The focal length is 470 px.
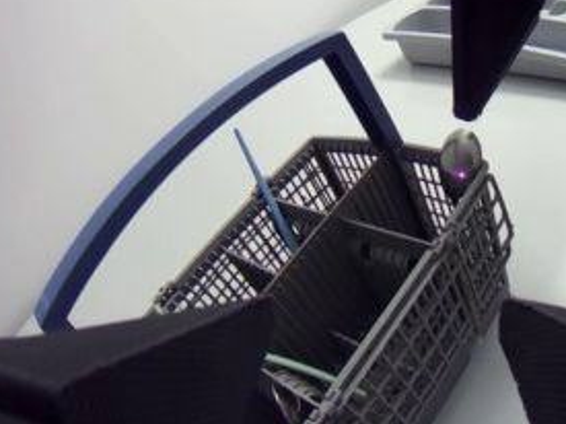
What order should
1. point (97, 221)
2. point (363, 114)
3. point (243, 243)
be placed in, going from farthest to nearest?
point (243, 243) → point (363, 114) → point (97, 221)

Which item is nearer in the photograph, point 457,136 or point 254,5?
point 457,136

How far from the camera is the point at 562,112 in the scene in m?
0.41

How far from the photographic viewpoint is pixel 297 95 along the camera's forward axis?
705 millimetres

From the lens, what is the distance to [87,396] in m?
0.05

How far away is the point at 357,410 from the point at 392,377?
1.10 inches

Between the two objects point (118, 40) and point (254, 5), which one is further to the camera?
point (254, 5)

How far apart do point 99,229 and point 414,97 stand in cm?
46.4

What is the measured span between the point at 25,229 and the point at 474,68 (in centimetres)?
63.7

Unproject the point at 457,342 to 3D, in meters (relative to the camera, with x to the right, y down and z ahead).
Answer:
(0.104, 0.082, 0.263)

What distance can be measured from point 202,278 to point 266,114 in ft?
1.40

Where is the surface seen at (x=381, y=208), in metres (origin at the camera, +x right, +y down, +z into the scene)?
(0.066, -0.002, 0.306)

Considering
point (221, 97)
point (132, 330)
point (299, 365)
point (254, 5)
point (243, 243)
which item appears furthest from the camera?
point (254, 5)

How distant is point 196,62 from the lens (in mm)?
735

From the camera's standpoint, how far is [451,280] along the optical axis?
24.0cm

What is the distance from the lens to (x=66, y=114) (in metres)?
0.63

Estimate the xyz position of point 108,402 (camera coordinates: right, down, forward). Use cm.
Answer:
(-2.4, 2.4, 5.4)

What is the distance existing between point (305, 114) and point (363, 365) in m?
0.49

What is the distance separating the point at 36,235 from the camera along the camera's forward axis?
0.63 metres

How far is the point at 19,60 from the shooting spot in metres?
0.56

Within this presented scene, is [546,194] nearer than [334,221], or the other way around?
[334,221]

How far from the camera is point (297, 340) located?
0.28m
